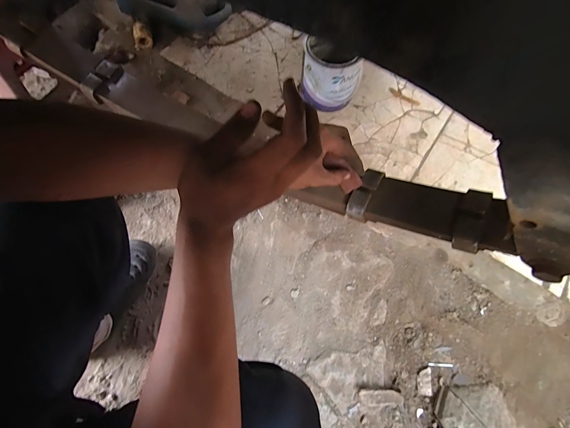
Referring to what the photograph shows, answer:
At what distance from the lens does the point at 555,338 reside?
59.8 cm

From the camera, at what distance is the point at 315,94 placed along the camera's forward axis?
731 millimetres

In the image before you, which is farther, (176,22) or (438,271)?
(176,22)

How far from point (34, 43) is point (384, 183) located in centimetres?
59.8

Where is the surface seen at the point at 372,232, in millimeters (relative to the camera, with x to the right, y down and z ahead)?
(205, 43, 681)

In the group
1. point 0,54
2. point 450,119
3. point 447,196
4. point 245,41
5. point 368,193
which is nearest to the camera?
point 447,196

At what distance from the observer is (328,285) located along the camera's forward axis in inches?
24.87

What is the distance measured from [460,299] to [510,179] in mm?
533

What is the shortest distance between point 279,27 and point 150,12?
362 mm

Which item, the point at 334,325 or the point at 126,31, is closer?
the point at 334,325

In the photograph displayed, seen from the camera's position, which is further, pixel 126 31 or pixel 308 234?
pixel 126 31

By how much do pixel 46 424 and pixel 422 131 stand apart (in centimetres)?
90.7

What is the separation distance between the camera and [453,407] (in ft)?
1.857

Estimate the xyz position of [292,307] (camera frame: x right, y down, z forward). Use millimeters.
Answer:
(16, 204, 631)

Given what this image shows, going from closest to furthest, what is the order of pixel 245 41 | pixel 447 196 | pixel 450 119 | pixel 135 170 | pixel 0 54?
pixel 135 170
pixel 447 196
pixel 0 54
pixel 450 119
pixel 245 41

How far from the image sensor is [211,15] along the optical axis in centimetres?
81.6

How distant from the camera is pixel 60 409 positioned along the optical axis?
1.272 feet

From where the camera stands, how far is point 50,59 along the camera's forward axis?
0.482 meters

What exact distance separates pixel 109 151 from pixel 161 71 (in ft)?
2.190

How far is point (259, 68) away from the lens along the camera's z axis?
2.727 feet

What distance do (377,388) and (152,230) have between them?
597 millimetres

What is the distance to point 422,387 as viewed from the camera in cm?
59.7

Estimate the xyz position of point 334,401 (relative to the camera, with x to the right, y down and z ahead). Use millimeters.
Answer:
(97, 367, 566)
